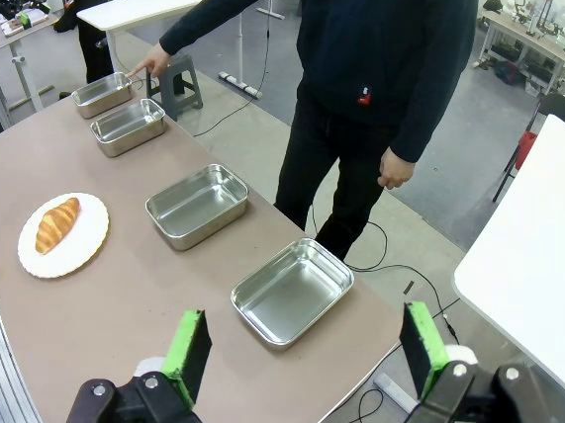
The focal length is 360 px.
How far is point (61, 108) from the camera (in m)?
0.971
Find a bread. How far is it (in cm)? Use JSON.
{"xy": [58, 219], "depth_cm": 63.8}
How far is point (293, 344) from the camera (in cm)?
55.1
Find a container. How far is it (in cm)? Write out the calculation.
Location: (282, 298)
Edges: (252, 326), (332, 254)
Span in pixels = √((332 - 252)² + (326 - 254)²) = 108 px
Actual span ≈ 18.3 cm
Depth = focal length · actual span / span in pixels = 360 · 18.3 / 108 = 61.0 cm
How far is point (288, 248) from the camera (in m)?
0.614
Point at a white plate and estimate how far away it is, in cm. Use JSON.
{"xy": [80, 244], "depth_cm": 63.7}
